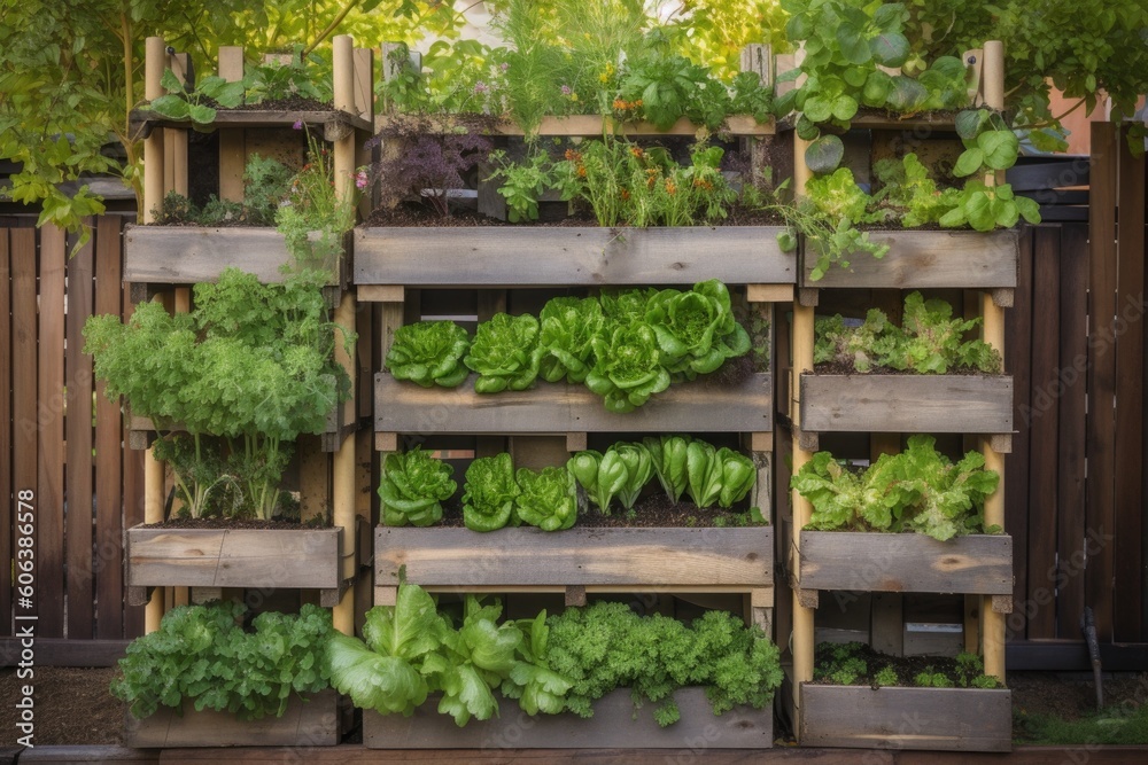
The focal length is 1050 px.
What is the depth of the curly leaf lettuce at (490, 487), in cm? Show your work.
Endpoints: (490, 457), (490, 531)
True span ≈ 28.8 cm
Span in pixels = 531 - 457 = 74 px
Distance from the camera = focal length * true span / span in pixels = 1050 * 28.8 / 74 = 408.6 cm
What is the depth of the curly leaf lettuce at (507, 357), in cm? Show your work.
Endpoints: (501, 312), (501, 391)
True span ≈ 30.2 cm
Span in pixels = 391 - 312 = 79 px
Distance from the camera = focal length * true span / span in pixels = 1050 * 30.2 / 79 = 401.4 cm
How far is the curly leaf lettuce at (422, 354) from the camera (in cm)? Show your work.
Endpoints: (386, 354), (465, 354)
True span ≈ 30.4 cm
Span in pixels = 465 - 386 = 79 px
Distance from the camera = focal length * true span / span in pixels = 1050 * 30.4 / 79 = 404.1 cm
